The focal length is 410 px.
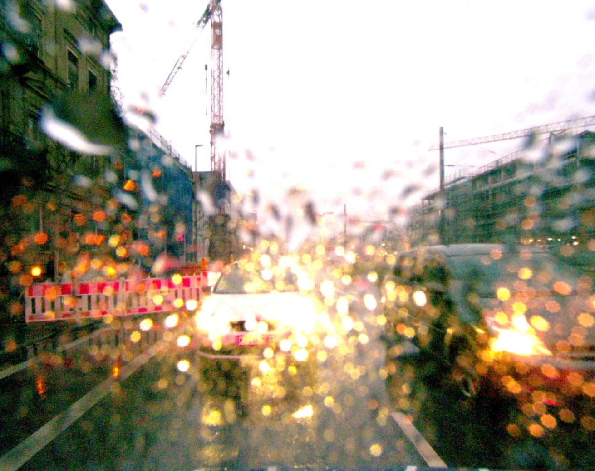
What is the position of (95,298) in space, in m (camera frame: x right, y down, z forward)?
(-4.97, 1.57, 9.77)

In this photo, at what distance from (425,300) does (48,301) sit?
28.3 ft

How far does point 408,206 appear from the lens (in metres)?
32.6

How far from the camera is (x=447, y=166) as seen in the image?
90.9 feet

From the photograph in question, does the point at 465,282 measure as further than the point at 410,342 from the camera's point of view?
Yes

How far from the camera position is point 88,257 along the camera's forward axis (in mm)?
19973

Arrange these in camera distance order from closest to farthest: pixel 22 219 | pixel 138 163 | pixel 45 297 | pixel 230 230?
1. pixel 45 297
2. pixel 22 219
3. pixel 138 163
4. pixel 230 230

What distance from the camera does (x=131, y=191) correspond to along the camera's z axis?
2658 cm

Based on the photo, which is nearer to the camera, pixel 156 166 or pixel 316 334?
pixel 316 334

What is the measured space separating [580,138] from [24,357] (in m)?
78.2

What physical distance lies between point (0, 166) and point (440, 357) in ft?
43.5

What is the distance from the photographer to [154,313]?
1051 cm

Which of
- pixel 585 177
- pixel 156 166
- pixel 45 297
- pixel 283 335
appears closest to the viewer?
pixel 283 335

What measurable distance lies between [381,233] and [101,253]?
28.3 metres

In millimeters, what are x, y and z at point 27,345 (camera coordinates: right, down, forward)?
(-5984, 2422, 8652)

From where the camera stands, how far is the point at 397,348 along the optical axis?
22.7 feet

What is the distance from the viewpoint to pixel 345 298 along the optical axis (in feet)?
49.3

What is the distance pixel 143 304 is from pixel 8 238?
782 cm

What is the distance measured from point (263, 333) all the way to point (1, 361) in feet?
16.1

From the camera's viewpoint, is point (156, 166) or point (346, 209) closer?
point (156, 166)

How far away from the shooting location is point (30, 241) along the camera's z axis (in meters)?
15.1

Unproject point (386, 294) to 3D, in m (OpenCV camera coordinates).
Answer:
(1.42, 0.97, 6.72)

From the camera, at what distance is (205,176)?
62.7 metres
